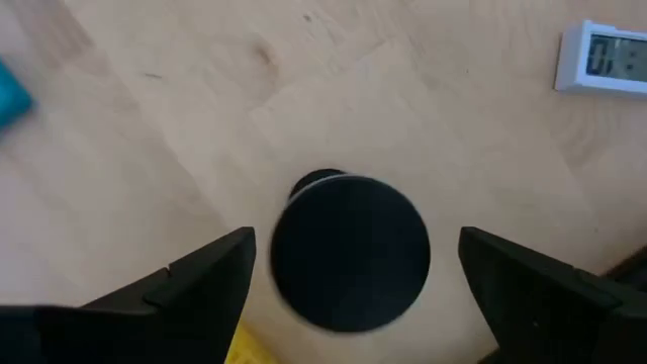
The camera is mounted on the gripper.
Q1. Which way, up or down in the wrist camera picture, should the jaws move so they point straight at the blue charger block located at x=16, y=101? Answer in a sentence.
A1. Head up to aim at the blue charger block located at x=16, y=101.

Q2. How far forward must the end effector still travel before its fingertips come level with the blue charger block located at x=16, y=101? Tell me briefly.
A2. 7.5 cm from the fingertips.

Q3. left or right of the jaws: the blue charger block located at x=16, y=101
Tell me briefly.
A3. That's left.

